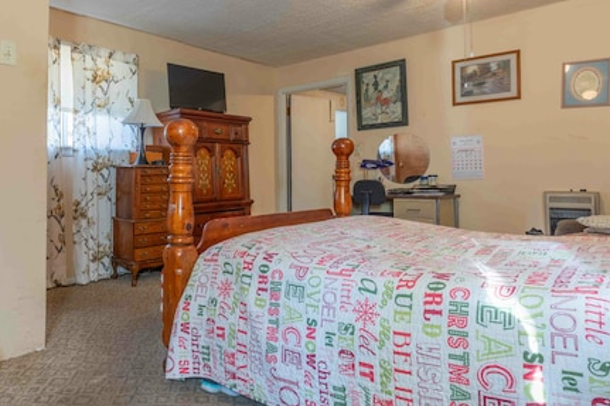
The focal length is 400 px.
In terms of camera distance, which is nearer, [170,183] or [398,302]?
[398,302]

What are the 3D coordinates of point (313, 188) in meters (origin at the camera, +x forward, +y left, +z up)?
(5.93, -0.10, 0.20)

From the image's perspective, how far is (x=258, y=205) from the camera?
5.32m

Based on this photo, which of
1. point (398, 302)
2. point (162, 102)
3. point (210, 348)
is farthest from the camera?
point (162, 102)

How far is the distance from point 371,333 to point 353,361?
0.38ft

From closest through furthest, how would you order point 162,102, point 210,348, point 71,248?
point 210,348
point 71,248
point 162,102

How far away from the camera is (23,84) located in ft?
6.48

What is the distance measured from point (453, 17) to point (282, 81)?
2280 mm

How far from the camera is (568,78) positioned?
144 inches

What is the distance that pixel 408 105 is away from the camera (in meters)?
4.43

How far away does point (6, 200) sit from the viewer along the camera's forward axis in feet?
6.32

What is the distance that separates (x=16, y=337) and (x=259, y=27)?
3.28 metres

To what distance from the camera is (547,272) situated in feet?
3.95

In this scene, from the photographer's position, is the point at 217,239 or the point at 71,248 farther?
the point at 71,248

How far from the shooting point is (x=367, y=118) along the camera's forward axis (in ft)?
15.4

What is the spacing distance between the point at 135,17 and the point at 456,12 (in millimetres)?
2899

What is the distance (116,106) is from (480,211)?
3.64 meters

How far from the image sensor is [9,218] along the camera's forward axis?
1938 mm

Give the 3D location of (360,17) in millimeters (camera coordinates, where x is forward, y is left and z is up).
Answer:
(3779, -488, 1705)

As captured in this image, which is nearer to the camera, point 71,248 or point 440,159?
point 71,248

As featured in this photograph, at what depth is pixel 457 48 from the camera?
414 centimetres

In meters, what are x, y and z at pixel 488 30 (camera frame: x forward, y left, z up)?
(3.99, -1.70, 1.62)

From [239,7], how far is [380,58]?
1.82m
